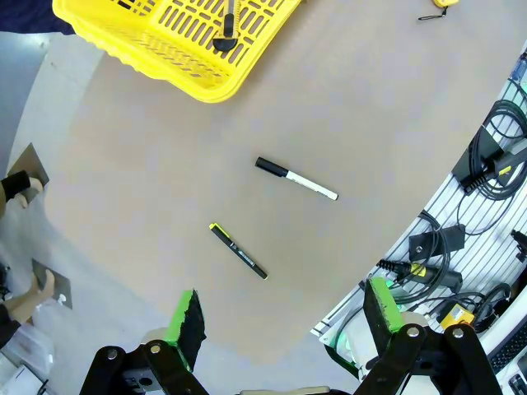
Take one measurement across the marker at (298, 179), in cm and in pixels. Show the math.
True span ≈ 13.5 cm
Opposite edges: (257, 161), (336, 197)
Apparent span = √((336 − 257)² + (197 − 161)²) = 87 px
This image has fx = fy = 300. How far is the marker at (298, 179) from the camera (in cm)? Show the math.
Depth = focal length × true span ÷ apparent span = 300 × 13.5 ÷ 87 = 46.6 cm
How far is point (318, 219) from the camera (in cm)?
47.6
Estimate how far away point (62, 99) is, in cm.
130.7
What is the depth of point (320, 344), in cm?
155.6
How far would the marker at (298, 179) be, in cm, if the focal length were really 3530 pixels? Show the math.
Depth = focal length × true span ÷ apparent span = 3530 × 13.5 ÷ 87 = 547.8 cm
